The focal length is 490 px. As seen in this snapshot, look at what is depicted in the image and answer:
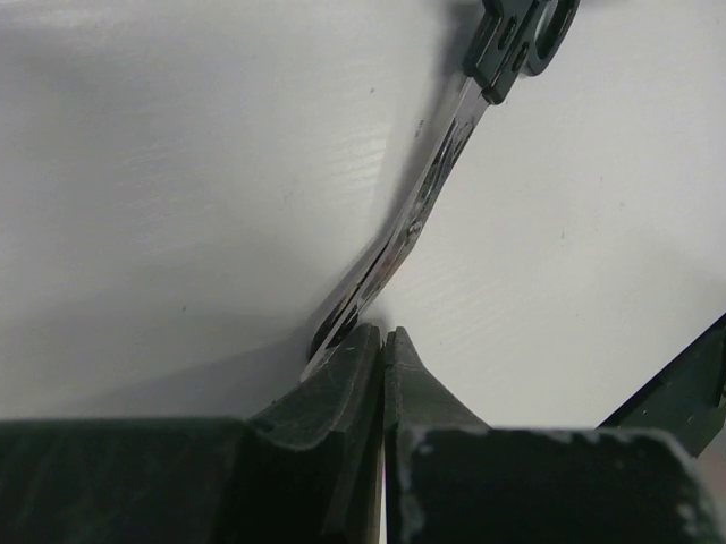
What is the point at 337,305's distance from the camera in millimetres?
142

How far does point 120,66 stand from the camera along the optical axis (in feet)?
0.317

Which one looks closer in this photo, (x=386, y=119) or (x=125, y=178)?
(x=125, y=178)

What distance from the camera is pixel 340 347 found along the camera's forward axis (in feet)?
0.393

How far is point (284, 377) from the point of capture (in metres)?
0.139

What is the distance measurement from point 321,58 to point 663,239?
218mm

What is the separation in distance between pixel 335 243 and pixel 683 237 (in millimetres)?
229

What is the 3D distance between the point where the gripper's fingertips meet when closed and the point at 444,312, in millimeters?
29

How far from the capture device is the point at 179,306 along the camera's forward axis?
117 mm

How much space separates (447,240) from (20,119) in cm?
11.2

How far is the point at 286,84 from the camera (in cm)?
11.5

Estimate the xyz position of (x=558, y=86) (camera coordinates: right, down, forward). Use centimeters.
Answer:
(6.8, -6.5, 16.7)

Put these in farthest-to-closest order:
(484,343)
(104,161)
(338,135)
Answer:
1. (484,343)
2. (338,135)
3. (104,161)

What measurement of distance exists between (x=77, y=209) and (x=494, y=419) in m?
0.174

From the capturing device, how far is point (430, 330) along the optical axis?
167 mm

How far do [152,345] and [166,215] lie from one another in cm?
3.0

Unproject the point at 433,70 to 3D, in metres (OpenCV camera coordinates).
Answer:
(0.020, -0.056, 0.136)

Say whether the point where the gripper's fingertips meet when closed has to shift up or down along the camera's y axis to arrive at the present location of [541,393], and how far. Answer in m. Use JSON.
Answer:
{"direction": "down", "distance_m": 0.039}

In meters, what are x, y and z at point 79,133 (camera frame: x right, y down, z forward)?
(-0.053, -0.026, 0.096)

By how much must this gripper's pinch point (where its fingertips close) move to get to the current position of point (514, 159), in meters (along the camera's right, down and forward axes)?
(0.045, -0.057, 0.016)

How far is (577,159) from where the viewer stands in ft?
0.610

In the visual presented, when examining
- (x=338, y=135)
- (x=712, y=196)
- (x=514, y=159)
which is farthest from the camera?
(x=712, y=196)

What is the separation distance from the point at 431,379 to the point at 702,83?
0.227 meters

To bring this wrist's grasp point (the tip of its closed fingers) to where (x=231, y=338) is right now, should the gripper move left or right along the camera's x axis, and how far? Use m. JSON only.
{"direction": "left", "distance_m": 0.040}

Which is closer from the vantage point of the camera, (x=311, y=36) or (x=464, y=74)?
(x=311, y=36)

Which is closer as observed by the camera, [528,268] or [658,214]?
[528,268]

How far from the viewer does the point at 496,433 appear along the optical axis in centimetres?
3.2
